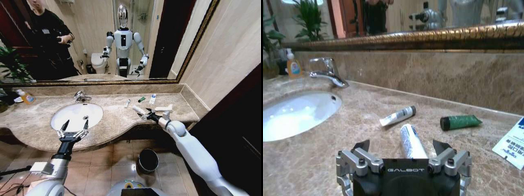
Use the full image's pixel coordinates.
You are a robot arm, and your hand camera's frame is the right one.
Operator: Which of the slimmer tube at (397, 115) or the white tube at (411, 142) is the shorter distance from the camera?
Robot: The white tube
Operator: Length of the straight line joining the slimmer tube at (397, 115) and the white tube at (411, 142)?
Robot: Approximately 12.7 centimeters
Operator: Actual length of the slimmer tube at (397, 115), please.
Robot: Approximately 11.2 centimeters
